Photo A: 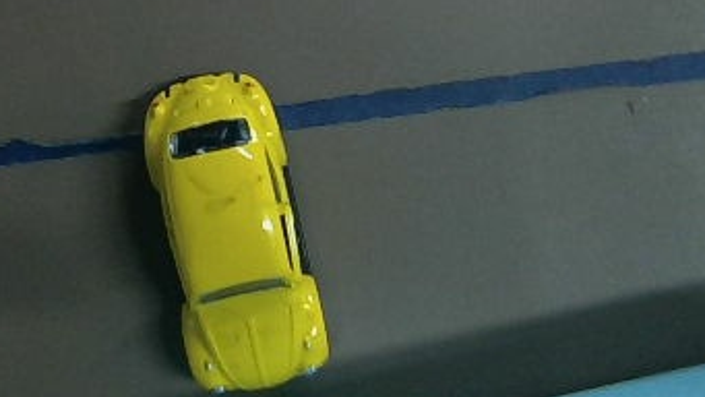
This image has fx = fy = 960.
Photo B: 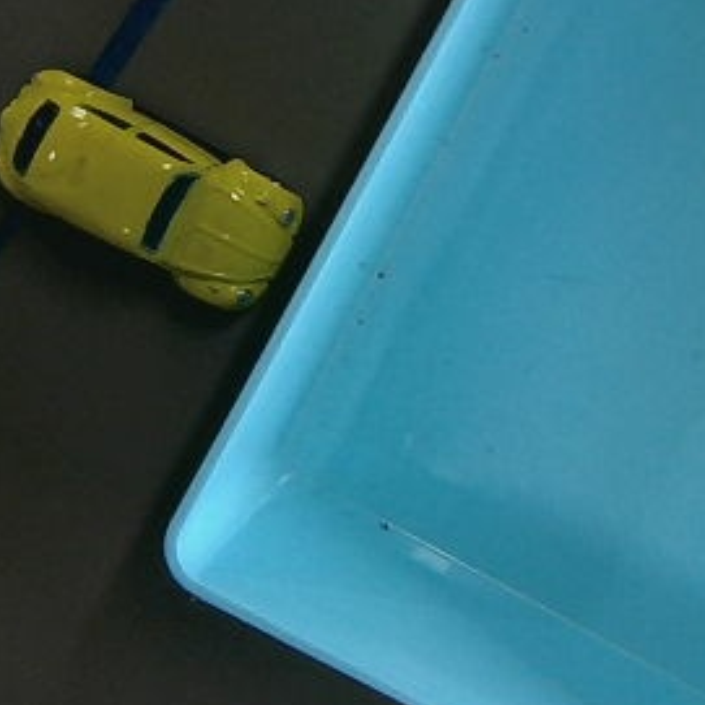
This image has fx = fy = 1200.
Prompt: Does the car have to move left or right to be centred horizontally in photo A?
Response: right

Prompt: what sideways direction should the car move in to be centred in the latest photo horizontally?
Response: right

